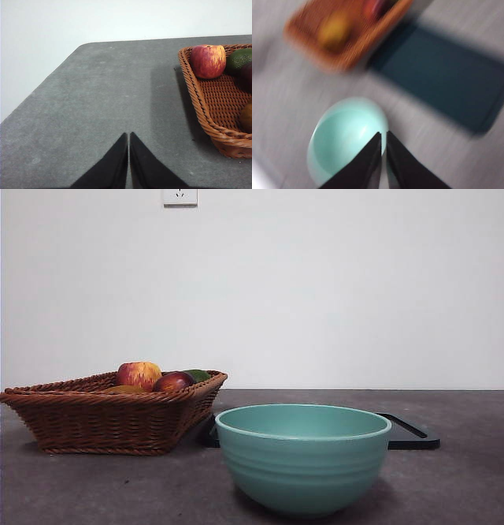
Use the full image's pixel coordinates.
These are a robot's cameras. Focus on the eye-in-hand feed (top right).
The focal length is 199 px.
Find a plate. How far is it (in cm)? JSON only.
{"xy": [445, 78], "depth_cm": 39.0}
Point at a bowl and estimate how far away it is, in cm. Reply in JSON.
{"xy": [345, 135], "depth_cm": 36.6}
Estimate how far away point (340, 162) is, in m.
0.342
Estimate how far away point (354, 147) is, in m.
0.357
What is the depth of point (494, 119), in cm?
33.7
